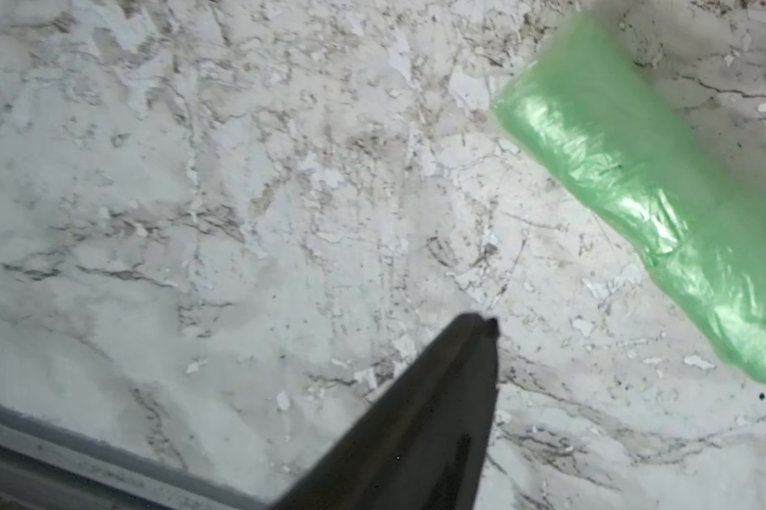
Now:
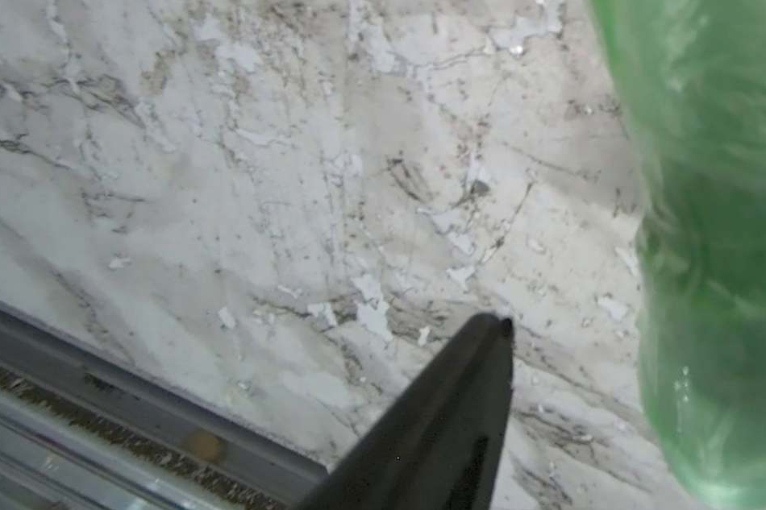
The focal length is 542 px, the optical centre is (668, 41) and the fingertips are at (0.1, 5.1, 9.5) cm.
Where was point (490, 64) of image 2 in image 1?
[498, 161]
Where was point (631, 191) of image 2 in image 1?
[589, 234]
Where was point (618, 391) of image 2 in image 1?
[590, 399]
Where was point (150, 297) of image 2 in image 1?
[217, 395]
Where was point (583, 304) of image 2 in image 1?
[562, 328]
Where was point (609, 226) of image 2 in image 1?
[578, 263]
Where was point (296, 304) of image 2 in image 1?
[344, 374]
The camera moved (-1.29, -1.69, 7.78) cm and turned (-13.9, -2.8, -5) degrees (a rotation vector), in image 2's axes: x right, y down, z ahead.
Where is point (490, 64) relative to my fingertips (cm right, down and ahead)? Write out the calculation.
In image 1: (498, 161)
Lens distortion: small, but non-square pixels can throw off triangulation
Depth ≈ 11.4 cm
Right of the camera = (x − centre x) × depth ÷ focal length = (490 − 668) × 11.4 ÷ 542 = -3.7 cm
Down from the camera = (y − centre y) × depth ÷ focal length = (64 − 41) × 11.4 ÷ 542 = 0.5 cm
From the fingertips = (right, down, depth) − fingertips = (-3.7, 0.5, 11.4) − (0.1, 5.1, 9.5) = (-3.8, -4.6, 1.9) cm
If I closed now, would that point be between the fingertips? no
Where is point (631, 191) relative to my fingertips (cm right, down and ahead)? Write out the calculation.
In image 1: (589, 234)
Lens distortion: small, but non-square pixels can throw off triangulation
Depth ≈ 11.6 cm
Right of the camera ≈ -0.8 cm
Down from the camera ≈ 3.0 cm
From the fingertips = (right, down, depth) − fingertips = (-0.8, 3.0, 11.6) − (0.1, 5.1, 9.5) = (-0.9, -2.1, 2.1) cm
If I closed now, would that point be between the fingertips? no
